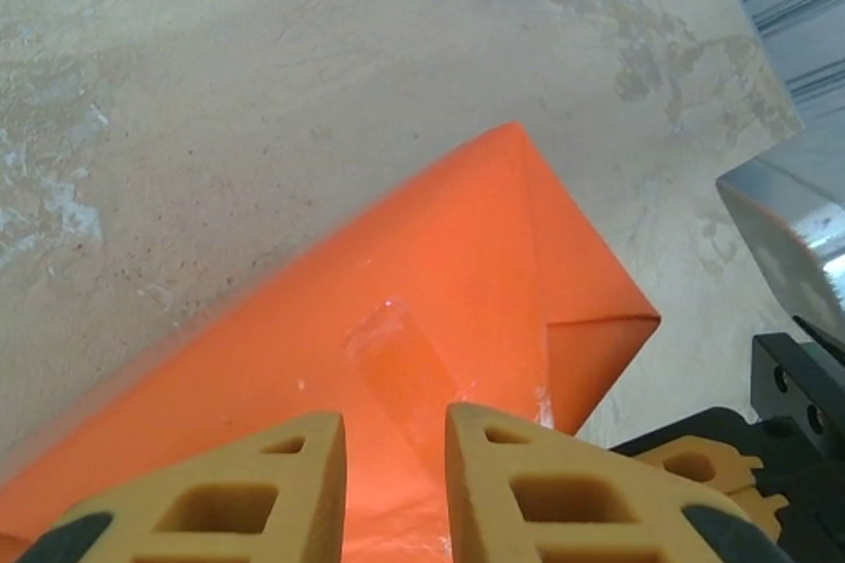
Fingertips to the bright orange matte wrapping paper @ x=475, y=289, what's the distance?
6.0 cm
